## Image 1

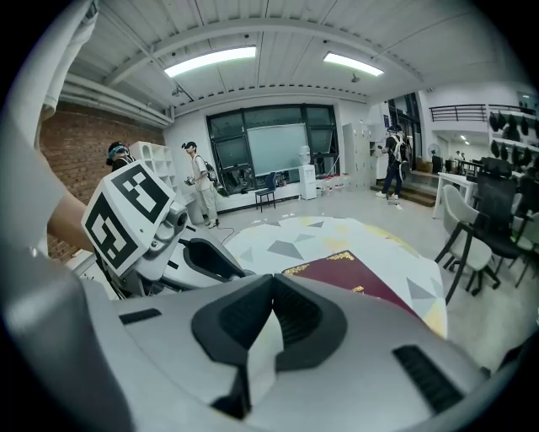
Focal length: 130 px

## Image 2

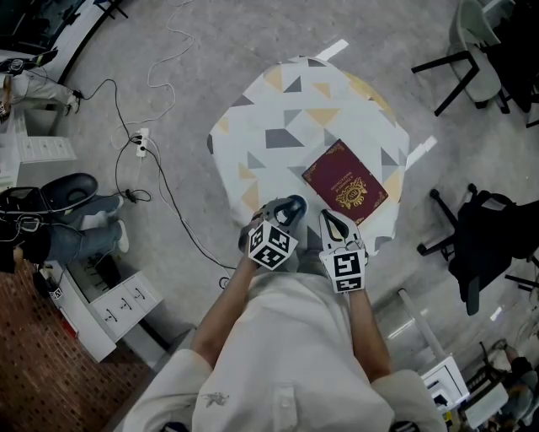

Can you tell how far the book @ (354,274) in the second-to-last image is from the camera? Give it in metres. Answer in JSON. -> {"result_m": 0.19}
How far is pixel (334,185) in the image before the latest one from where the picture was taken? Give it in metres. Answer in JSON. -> {"result_m": 3.18}
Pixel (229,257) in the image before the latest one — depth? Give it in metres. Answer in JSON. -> {"result_m": 0.16}
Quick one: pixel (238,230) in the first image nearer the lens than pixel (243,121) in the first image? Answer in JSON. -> {"result": true}
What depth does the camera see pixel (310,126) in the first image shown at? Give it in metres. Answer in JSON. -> {"result_m": 3.09}
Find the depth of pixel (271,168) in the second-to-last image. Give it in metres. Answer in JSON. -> {"result_m": 3.38}
